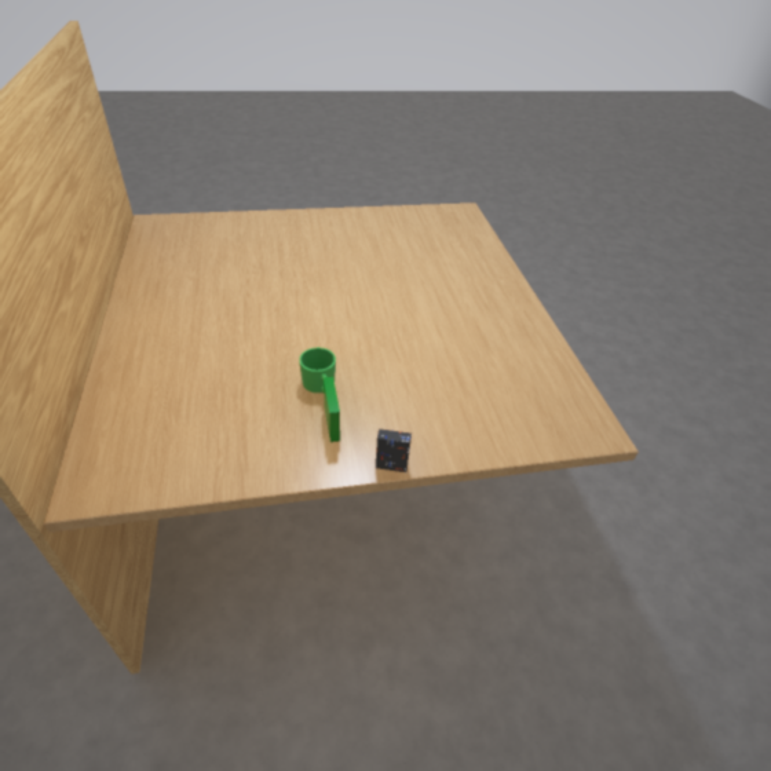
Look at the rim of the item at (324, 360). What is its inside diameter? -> approximately 6.9cm
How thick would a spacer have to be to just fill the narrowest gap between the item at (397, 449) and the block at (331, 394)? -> approximately 8.3cm
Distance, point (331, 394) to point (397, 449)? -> approximately 17.2cm
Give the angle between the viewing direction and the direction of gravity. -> approximately 46 degrees
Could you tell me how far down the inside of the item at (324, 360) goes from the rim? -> approximately 6.0cm
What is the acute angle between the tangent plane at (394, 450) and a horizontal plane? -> approximately 90 degrees
